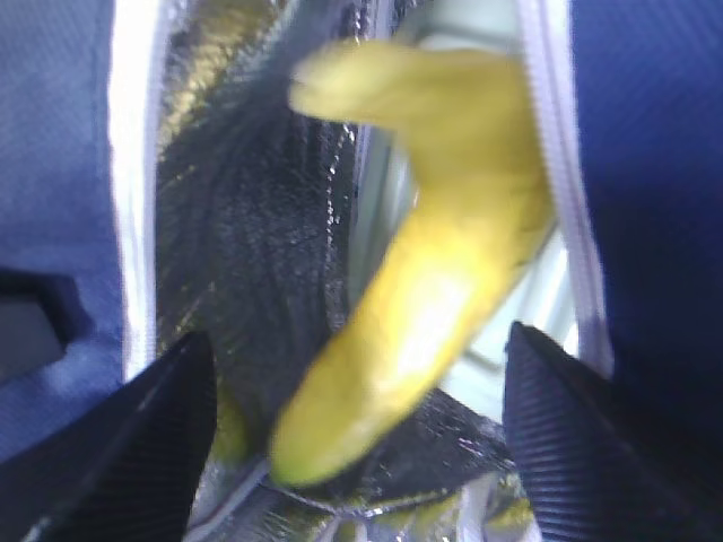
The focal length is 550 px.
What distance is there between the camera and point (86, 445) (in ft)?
0.251

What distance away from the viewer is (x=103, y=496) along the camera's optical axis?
0.071m

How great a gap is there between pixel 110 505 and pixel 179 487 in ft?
0.091

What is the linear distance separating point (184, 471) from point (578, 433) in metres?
0.068

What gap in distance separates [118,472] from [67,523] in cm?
1.3

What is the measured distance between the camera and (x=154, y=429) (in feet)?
0.289

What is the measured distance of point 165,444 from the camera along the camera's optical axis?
0.092 metres

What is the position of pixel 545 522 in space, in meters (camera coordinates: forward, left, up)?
(0.100, -0.032, -0.049)

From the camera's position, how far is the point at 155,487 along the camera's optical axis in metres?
0.089

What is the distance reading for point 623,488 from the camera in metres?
0.072

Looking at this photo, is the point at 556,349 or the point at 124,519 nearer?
the point at 124,519

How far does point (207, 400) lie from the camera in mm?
112

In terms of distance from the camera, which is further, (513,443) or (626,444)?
(513,443)

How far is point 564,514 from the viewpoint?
0.091 meters

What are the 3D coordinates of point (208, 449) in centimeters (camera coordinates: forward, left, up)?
(11.4, 3.2, -4.1)

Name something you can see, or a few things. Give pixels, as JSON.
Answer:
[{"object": "banana", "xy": [430, 259]}]

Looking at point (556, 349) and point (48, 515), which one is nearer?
point (48, 515)

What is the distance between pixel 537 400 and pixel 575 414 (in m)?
0.015
